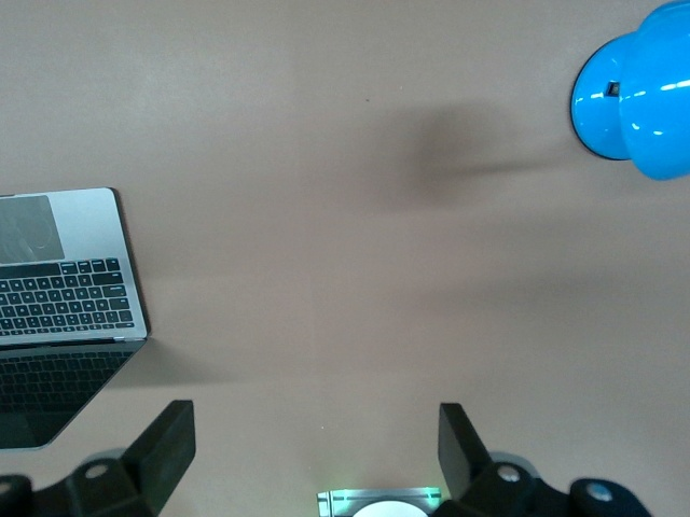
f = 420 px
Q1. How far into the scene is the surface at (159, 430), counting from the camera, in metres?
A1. ~0.126 m.

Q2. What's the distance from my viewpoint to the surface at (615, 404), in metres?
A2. ~0.612 m.

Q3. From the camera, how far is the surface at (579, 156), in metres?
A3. ~0.514 m.

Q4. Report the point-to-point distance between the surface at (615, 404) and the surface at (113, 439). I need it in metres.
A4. ~0.761 m.

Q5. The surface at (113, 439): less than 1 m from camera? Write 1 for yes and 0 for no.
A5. 1

